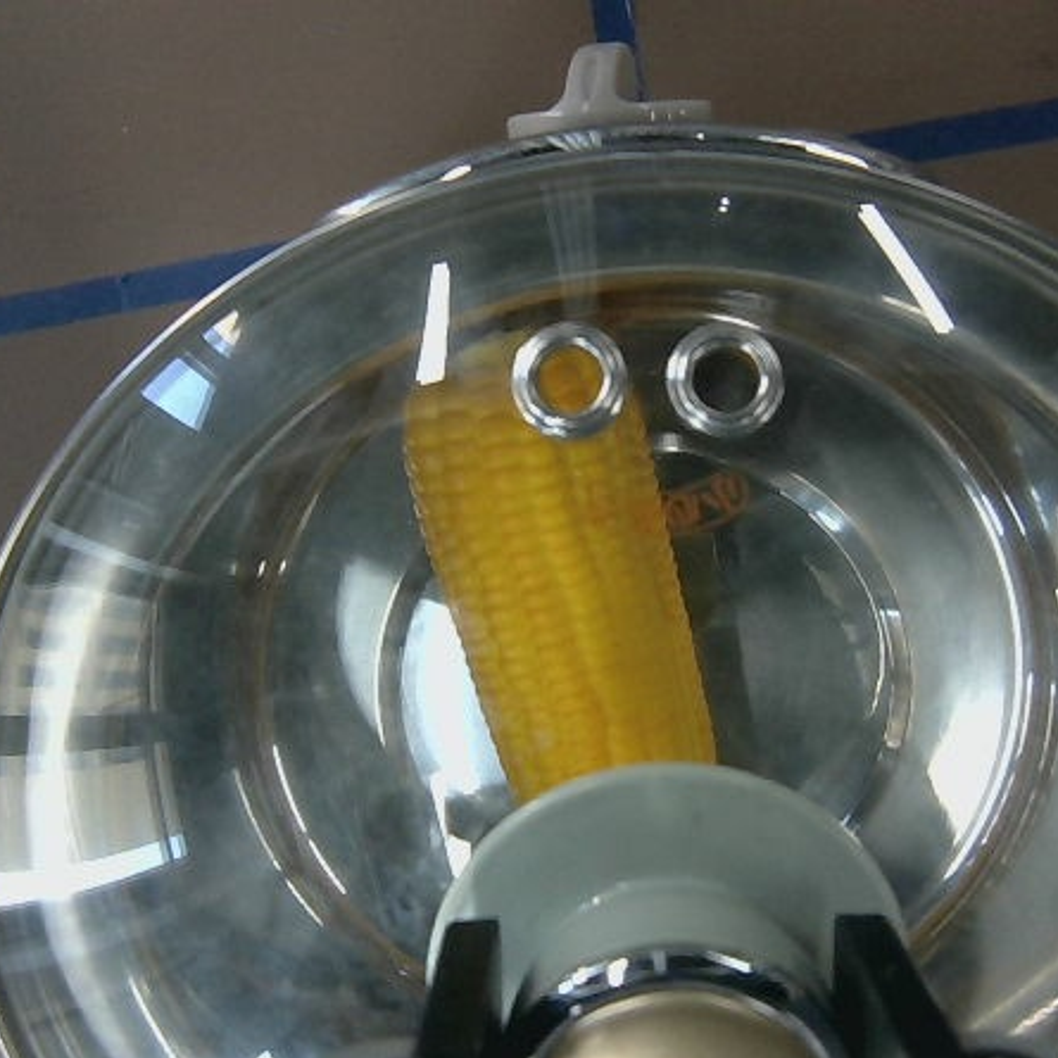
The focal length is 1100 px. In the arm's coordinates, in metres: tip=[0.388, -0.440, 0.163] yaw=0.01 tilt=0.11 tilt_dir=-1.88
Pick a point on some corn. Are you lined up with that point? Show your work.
Corn: at (543, 529)
Where the gripper would land: (666, 976)
Error right in the picture ≈ -0.020 m
Error up in the picture ≈ 0.055 m
Picture right, in the arm's axes = (cos(yaw), sin(yaw)) = (cos(0.01), sin(0.01)) = (1.000, 0.010)
Picture up, in the arm's axes = (-sin(yaw), cos(yaw)) = (-0.010, 1.000)
Move = error right × picture right + error up × picture up = -0.020 × (1.000, 0.010) + 0.055 × (-0.010, 1.000) = (-0.021, 0.055) m
Target = tip + move = (0.388, -0.440) + (-0.021, 0.055) = (0.367, -0.385) m
Distance to move = √((-0.021)² + 0.055²) = 0.059 m
Lined up (within 0.02 m)? 0.059 ≥ 0.02, so no
